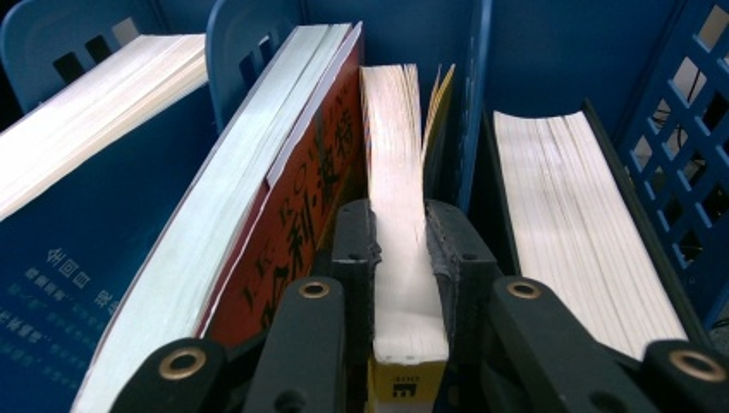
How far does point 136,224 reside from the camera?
5.41 inches

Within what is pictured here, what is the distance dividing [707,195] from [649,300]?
0.055 m

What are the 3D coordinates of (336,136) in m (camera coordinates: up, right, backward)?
(0.027, -0.010, -0.144)

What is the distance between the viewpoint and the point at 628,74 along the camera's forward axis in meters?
0.173

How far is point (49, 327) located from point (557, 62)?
0.224 m

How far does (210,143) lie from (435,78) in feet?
0.375

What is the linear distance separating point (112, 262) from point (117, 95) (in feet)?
0.209

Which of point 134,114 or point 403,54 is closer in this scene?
point 134,114

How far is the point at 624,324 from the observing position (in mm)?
99

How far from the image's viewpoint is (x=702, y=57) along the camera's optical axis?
13.6 centimetres

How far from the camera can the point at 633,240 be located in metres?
0.116

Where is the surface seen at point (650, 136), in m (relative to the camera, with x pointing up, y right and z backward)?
(0.031, 0.128, -0.165)

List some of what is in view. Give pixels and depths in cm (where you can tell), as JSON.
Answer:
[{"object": "yellow book", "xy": [396, 250]}, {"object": "red book", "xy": [296, 224], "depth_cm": 11.9}]

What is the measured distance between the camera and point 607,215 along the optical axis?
125mm

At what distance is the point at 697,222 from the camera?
13.0 centimetres

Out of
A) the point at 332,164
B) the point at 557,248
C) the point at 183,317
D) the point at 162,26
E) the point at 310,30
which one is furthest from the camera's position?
the point at 162,26

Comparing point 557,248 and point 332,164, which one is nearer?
point 557,248

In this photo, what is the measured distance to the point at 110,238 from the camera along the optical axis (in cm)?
12.8
